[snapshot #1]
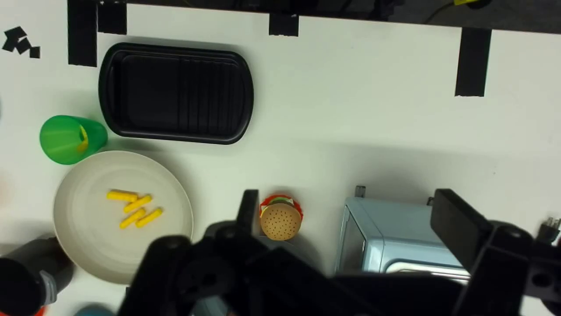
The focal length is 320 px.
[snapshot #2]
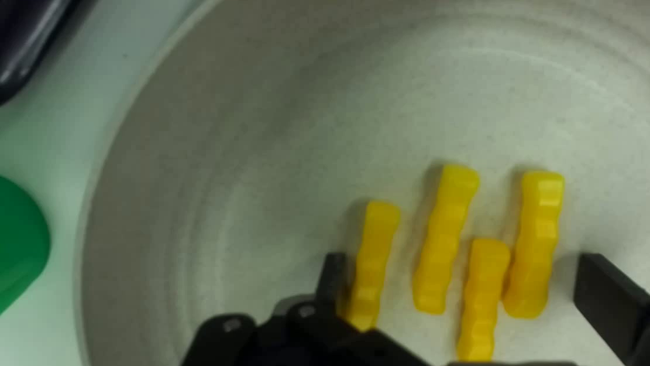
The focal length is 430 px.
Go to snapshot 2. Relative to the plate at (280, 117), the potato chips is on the right in the image.
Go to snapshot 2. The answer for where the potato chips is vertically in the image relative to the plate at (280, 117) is down.
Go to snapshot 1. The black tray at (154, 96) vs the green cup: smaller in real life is the green cup.
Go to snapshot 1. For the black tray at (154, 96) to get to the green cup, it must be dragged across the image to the left.
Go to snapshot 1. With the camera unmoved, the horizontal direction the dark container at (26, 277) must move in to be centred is right.
